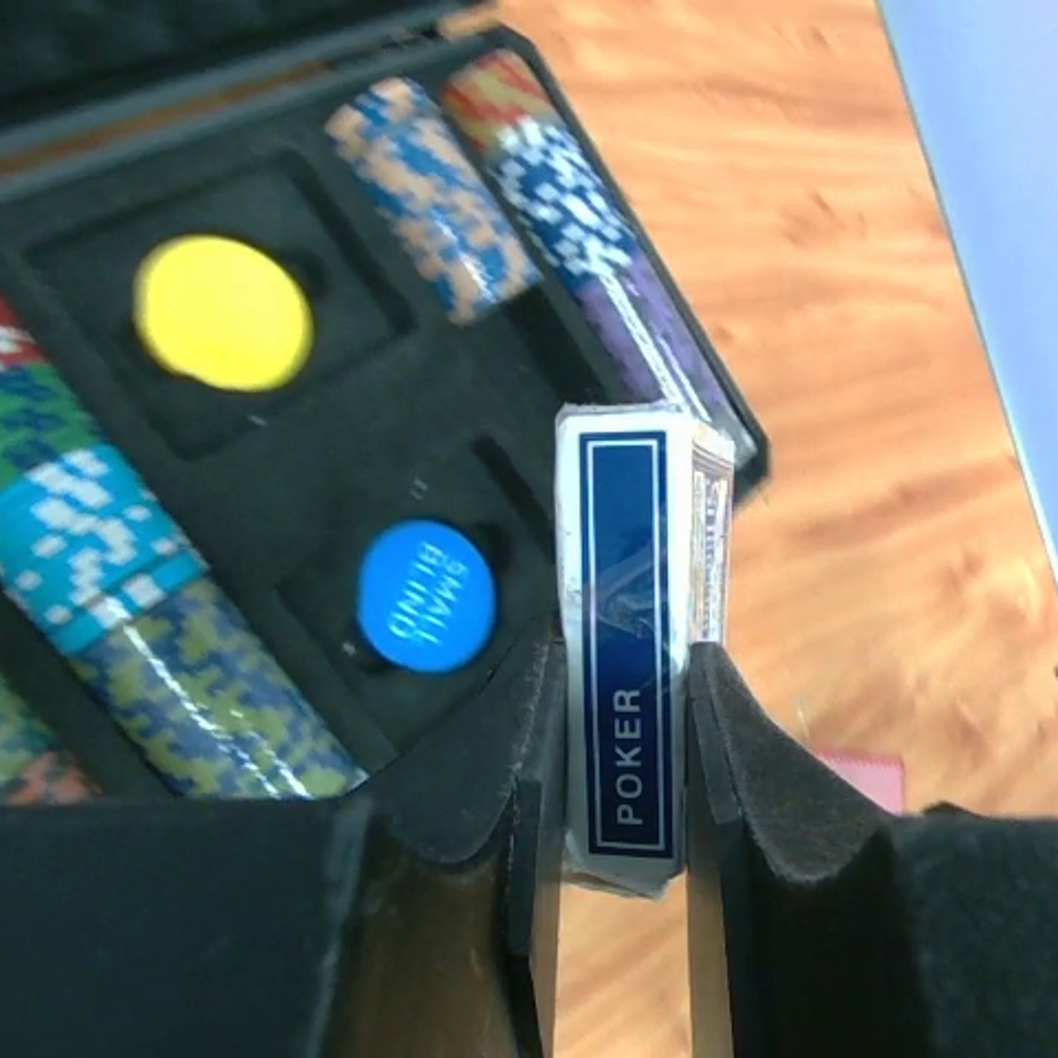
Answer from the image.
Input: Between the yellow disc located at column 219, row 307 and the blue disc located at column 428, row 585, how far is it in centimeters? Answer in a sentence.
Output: The distance separating the blue disc located at column 428, row 585 and the yellow disc located at column 219, row 307 is roughly 10.6 centimetres.
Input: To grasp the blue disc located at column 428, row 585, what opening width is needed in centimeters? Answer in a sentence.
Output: The blue disc located at column 428, row 585 has a width of 4.6 centimetres.
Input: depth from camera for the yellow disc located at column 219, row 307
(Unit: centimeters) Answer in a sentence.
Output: The yellow disc located at column 219, row 307 sits 28.3 centimetres from the camera.
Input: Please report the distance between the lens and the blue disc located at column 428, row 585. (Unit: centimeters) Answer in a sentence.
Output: The blue disc located at column 428, row 585 sits 31.2 centimetres from the camera.
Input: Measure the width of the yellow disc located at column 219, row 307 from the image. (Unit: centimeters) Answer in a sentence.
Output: A grasp on the yellow disc located at column 219, row 307 requires a jaw opening of about 5.0 centimetres.
